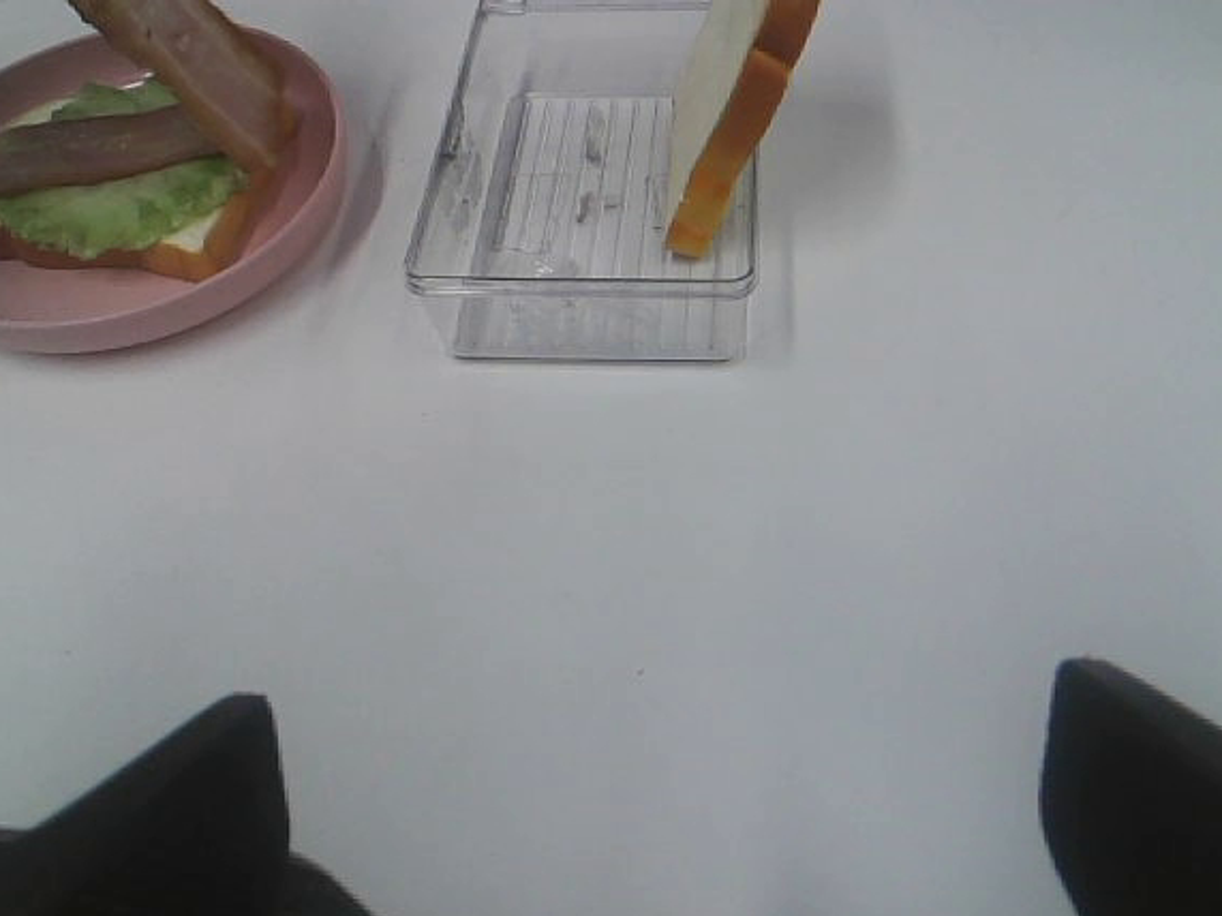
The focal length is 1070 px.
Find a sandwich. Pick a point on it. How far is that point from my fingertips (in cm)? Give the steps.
Where the fingertips would meet: pixel (646, 752), depth ≈ 12.0 cm
Sandwich: pixel (146, 176), depth ≈ 45.5 cm
Forward = object depth - fingertip depth = 45.5 - 12.0 = 33.5 cm
Right of the fingertips ≈ -21.0 cm
Down from the fingertips ≈ -15.7 cm
Total distance = sqrt(forward^2 + right^2 + down^2) = sqrt(33.5^2 + (-21.0)^2 + (-15.7)^2) = 42.5 cm
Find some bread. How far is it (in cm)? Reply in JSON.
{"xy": [752, 41], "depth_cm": 37.6}
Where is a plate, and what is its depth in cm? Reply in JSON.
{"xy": [28, 309], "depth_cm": 45.4}
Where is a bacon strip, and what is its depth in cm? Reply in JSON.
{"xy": [185, 41], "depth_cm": 43.7}
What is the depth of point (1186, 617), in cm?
34.7
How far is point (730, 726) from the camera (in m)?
0.335
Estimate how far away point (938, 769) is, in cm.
32.3
